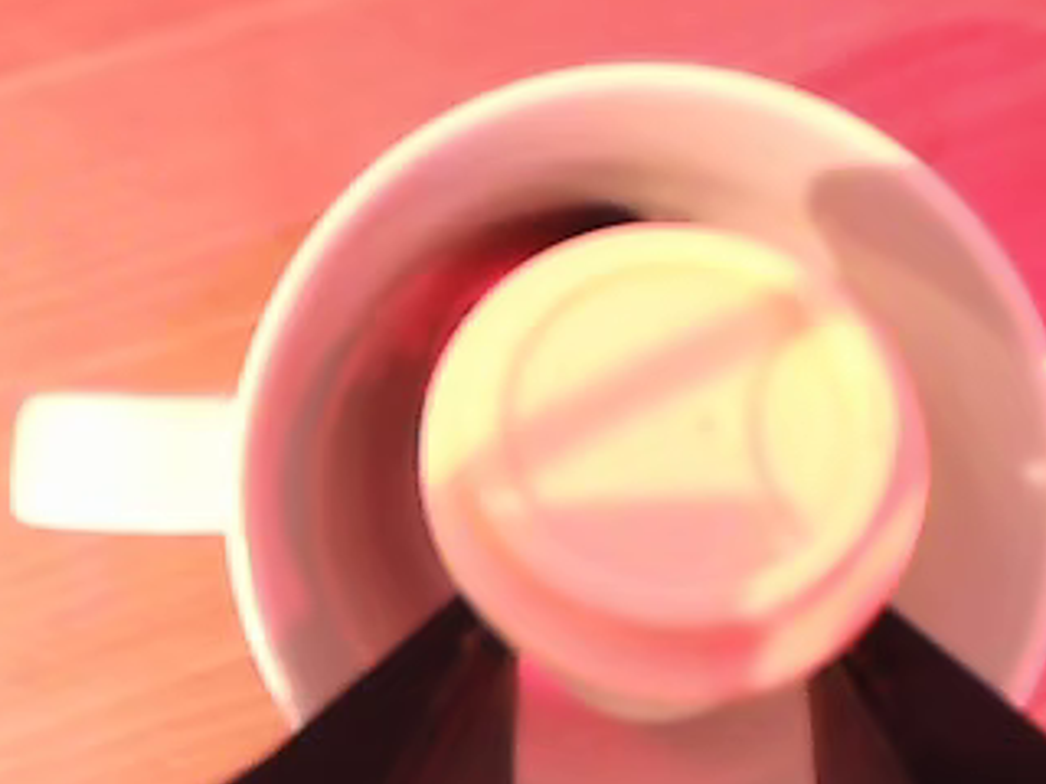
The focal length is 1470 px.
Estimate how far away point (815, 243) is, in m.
0.171
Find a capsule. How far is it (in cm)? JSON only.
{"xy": [668, 465], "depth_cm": 9.9}
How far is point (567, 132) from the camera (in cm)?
15.4
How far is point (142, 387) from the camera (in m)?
0.219
